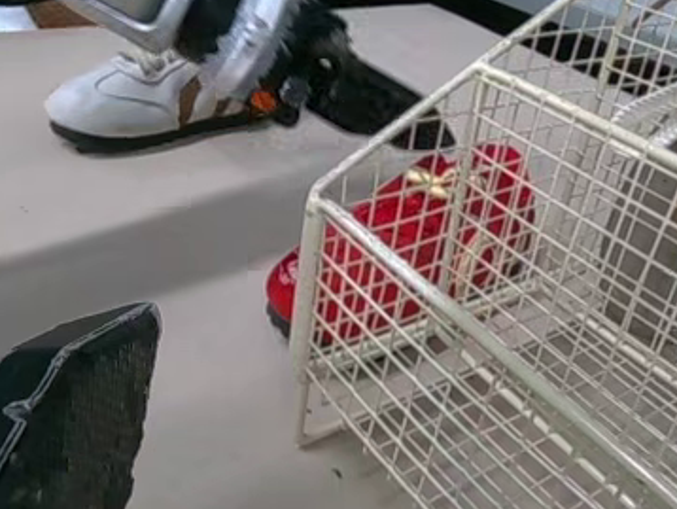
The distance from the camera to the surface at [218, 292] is 36 centimetres.
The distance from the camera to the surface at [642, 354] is 33 centimetres.
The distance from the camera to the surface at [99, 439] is 8 centimetres.
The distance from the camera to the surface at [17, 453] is 7 centimetres.
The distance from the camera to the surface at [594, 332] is 34 centimetres.
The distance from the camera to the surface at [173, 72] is 46 centimetres.
